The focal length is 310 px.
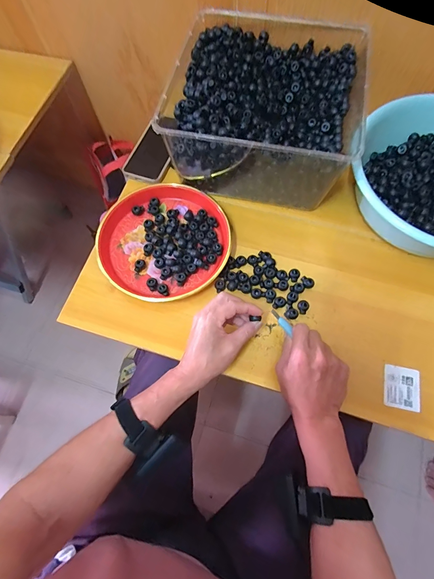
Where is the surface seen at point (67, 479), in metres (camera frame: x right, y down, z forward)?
(-0.157, 0.199, 0.313)

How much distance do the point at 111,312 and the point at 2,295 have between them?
74.2cm

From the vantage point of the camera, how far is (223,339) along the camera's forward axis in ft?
1.318

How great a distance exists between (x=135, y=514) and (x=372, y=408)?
379 millimetres

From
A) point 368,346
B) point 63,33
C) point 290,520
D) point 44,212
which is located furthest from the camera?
point 44,212

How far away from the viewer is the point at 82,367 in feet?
3.253

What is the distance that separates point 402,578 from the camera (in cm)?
69.9

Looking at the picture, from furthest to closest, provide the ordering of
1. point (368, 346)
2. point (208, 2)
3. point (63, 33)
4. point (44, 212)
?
point (44, 212) > point (63, 33) > point (208, 2) > point (368, 346)

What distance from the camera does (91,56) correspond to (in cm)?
67.6

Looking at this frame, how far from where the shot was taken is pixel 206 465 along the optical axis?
2.644 ft

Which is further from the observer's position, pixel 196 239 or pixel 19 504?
pixel 196 239

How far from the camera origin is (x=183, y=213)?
0.548 m

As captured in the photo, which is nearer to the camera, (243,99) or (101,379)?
(243,99)

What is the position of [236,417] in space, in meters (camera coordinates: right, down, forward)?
(0.052, 0.355, 0.842)

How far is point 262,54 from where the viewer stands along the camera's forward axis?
0.530 m

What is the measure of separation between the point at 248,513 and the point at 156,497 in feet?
0.470

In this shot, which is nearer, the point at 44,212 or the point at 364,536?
the point at 364,536

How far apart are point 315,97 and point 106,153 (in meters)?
0.620

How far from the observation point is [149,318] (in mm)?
486

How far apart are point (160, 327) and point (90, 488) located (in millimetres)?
227

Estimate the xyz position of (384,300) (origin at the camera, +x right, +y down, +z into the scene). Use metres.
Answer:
(0.257, 0.018, 0.480)

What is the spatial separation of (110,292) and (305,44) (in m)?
0.520

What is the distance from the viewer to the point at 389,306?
47.7cm
